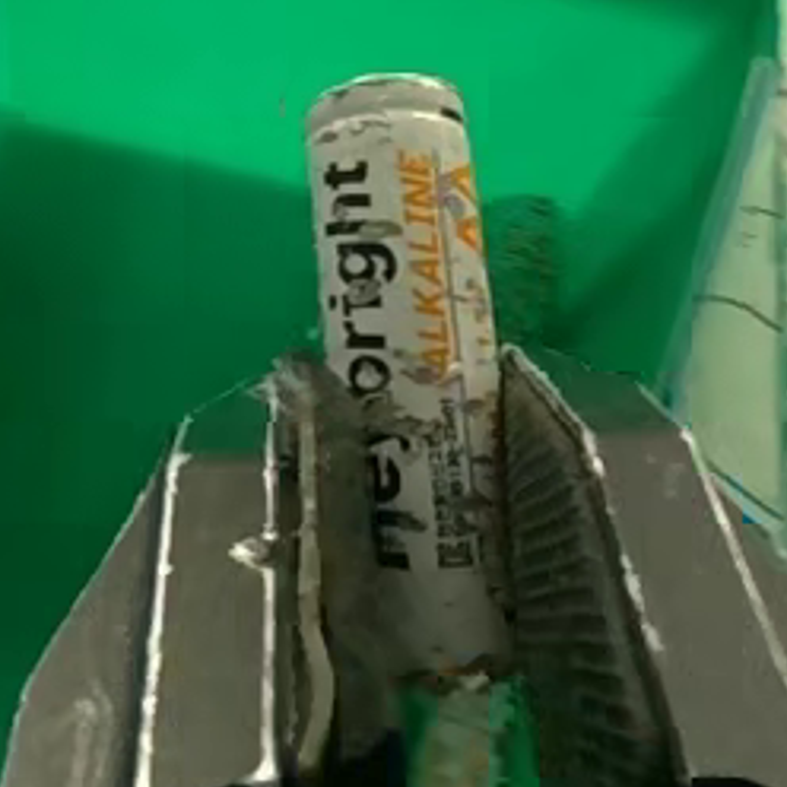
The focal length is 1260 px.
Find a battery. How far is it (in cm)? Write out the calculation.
Position in the image: (407, 334)
Edges: (376, 76), (452, 677)
Apparent size = sqrt((452 - 376)^2 + (677 - 76)^2) = 606 px
Actual size: about 4.6 cm
Depth = focal length * actual size / apparent size = 1260 * 4.6 / 606 = 9.6 cm
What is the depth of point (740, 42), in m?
0.15
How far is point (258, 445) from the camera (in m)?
0.08
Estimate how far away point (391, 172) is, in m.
0.10
